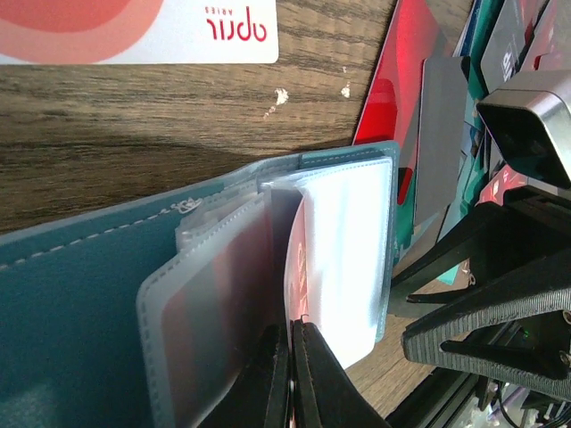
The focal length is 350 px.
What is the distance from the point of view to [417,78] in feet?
0.535

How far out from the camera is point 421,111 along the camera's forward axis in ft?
0.560

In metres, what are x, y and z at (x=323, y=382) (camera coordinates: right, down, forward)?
(0.006, 0.030, 0.062)

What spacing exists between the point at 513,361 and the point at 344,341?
7.3 cm

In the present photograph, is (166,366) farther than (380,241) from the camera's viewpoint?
No

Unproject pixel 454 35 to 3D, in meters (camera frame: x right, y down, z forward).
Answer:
(0.084, -0.093, 0.176)

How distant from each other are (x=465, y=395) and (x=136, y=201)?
400 mm

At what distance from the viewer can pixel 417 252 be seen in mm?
206

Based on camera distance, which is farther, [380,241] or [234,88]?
[380,241]

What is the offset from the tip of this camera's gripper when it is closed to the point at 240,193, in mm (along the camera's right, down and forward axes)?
(-14, -41, 2)

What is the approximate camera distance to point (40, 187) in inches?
2.85

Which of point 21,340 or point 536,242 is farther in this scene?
point 536,242

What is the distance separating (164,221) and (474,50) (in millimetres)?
197

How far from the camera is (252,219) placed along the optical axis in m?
0.093

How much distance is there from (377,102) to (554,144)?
71 millimetres

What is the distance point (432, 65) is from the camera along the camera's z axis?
168 millimetres

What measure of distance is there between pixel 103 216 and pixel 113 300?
20mm

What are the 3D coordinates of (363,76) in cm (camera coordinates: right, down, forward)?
(2.9, -5.6, 13.7)

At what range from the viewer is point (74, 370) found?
0.077 m

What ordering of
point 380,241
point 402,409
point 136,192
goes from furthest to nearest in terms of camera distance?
point 402,409 > point 380,241 > point 136,192

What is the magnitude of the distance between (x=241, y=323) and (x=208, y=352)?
11 millimetres

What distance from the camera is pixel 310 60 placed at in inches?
4.58

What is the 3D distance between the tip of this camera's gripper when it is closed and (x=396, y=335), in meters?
0.141

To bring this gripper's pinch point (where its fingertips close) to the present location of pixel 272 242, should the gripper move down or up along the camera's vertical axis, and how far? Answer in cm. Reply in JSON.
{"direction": "up", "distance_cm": 2.7}

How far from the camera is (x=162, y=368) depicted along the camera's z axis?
0.263ft

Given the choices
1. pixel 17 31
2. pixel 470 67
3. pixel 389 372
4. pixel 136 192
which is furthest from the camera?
pixel 389 372

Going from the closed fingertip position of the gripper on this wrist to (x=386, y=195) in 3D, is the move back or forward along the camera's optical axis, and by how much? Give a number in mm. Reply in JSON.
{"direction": "forward", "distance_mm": 43}
